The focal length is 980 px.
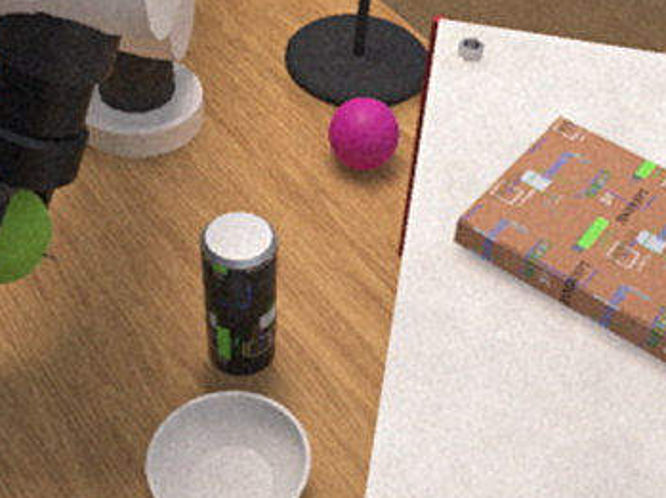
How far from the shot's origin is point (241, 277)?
0.67 m

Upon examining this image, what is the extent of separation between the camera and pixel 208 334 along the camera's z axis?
739mm

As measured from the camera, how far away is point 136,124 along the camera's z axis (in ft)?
2.96

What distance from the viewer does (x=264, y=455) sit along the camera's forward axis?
0.71 meters

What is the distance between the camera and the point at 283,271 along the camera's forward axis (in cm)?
83.7

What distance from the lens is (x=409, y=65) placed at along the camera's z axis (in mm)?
1017

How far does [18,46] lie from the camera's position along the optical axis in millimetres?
566

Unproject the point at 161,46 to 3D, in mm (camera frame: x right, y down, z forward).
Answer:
(-144, -171, 842)

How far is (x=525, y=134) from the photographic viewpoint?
1.972 ft

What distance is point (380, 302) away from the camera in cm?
82.0
